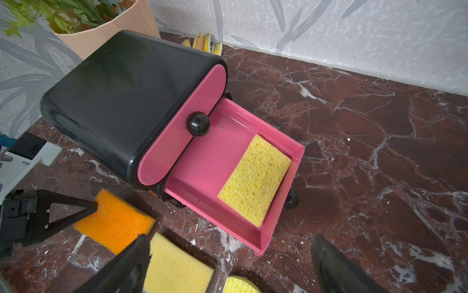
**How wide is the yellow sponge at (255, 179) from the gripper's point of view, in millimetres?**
Close to 74 millimetres.

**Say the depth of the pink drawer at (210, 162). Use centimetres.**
It's about 27.9 centimetres away.

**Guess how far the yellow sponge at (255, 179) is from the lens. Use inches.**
Estimated at 10.5 inches.

